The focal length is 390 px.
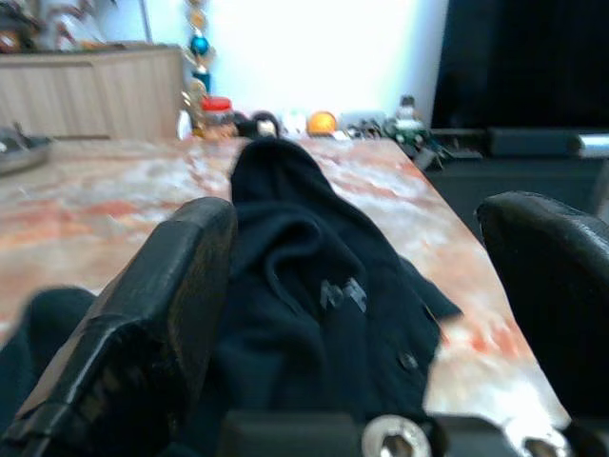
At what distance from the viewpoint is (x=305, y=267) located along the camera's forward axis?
0.208m

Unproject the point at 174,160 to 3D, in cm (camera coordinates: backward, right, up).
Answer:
(-63.2, -21.7, 9.9)

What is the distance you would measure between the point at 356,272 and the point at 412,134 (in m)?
1.327

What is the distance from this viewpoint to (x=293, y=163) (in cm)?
25.2

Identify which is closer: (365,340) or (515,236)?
(515,236)

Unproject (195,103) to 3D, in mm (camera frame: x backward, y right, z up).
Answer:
(-1326, -383, 408)

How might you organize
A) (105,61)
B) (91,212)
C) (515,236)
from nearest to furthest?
(515,236) → (91,212) → (105,61)

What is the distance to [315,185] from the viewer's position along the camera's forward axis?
9.86 inches

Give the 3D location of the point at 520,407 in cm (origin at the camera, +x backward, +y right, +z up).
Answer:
(-19.8, 11.4, -9.9)

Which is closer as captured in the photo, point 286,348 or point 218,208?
point 218,208

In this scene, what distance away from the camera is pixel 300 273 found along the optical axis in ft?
0.678

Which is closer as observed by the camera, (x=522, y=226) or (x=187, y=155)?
(x=522, y=226)

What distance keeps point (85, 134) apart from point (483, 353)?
94.4cm

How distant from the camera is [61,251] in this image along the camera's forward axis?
34.9 cm

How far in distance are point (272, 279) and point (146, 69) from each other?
1078mm

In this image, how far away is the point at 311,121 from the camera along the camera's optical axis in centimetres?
141.2

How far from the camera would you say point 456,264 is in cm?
32.7

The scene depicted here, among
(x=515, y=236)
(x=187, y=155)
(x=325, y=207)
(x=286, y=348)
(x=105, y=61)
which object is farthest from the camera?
(x=105, y=61)

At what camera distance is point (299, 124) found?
1.405 m

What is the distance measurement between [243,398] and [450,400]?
12.1cm

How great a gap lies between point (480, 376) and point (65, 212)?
44.7cm

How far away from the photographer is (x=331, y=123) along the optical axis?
1402 millimetres

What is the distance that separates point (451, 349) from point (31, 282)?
321 mm
